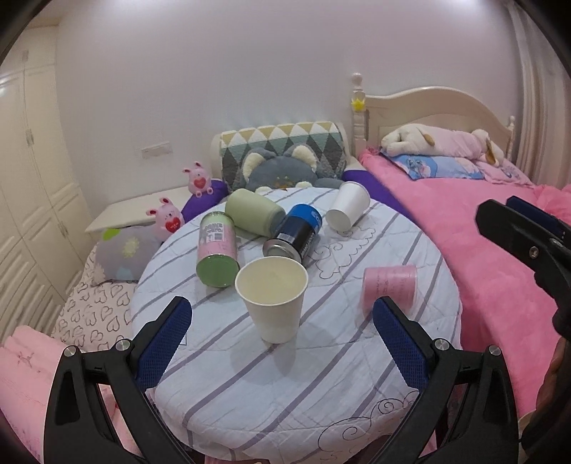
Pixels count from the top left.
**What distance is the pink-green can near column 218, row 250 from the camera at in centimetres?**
30.4 cm

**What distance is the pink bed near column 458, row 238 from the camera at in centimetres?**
56.3 cm

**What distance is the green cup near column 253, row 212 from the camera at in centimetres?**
40.6 cm

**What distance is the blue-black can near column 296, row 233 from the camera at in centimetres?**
33.0 cm

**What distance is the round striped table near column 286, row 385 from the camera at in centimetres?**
19.8 cm

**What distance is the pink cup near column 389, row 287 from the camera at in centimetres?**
23.2 cm

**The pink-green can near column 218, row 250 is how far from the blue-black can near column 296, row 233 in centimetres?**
11.8 cm

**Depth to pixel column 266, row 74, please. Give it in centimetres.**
100.2 cm

